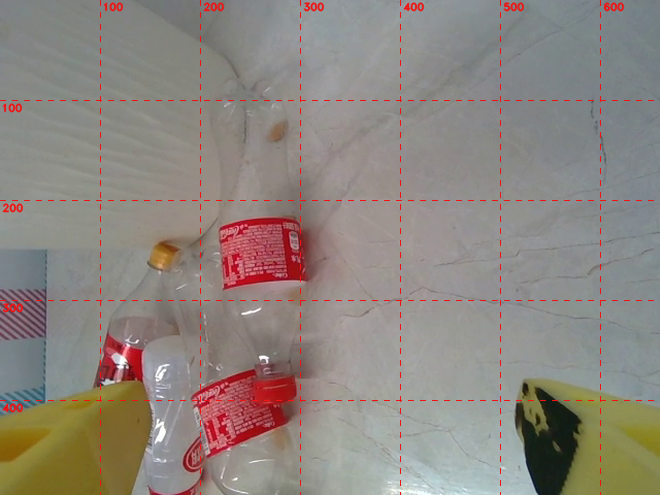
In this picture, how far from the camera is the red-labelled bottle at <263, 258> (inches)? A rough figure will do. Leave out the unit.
11
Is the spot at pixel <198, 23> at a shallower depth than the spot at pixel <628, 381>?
no
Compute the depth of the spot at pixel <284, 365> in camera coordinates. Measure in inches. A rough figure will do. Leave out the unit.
11
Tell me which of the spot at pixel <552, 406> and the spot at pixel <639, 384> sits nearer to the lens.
spot at pixel <552, 406>
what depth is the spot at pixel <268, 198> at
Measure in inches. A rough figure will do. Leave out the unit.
14
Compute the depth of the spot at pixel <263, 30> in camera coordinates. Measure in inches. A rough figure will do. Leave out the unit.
15
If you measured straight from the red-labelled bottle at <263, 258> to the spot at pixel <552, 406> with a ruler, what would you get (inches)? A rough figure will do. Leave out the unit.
9
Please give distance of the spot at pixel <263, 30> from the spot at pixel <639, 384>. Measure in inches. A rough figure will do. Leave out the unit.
15
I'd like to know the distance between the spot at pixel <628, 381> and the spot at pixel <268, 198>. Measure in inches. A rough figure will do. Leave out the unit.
11
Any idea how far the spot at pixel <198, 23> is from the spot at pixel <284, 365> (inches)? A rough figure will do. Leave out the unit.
15
